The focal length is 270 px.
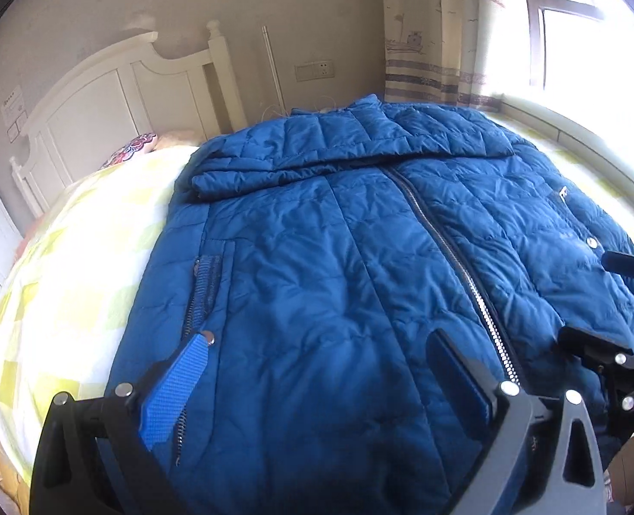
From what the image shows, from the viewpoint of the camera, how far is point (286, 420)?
10.6 cm

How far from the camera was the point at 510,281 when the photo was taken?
141 millimetres

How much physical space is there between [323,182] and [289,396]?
20.8 centimetres

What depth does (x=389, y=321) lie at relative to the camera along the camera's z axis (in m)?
0.140

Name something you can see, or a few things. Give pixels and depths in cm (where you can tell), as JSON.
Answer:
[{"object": "white headboard", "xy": [119, 101], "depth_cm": 79.1}, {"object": "patterned pillow", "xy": [132, 147], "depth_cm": 74.4}, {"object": "yellow-checked white sheet", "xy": [73, 277]}, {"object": "large blue quilted jacket", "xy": [361, 251], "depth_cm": 18.1}]

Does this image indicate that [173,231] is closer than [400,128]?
Yes

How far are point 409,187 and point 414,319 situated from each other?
14.3cm

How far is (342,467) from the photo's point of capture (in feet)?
0.287

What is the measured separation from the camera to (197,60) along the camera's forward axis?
2.597 feet

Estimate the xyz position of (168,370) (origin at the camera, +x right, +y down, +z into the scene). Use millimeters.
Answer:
(-51, 39, 75)

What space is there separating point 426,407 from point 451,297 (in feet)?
0.223

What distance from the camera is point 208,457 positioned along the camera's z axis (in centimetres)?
9.5

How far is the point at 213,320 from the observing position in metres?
0.163

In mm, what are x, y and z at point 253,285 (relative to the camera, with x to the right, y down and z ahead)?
(-43, 19, 177)

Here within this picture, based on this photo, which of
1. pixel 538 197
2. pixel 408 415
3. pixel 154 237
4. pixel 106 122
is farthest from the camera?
pixel 106 122

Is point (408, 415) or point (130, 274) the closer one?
point (408, 415)

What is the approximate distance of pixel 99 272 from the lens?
229 millimetres

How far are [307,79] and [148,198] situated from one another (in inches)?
38.08
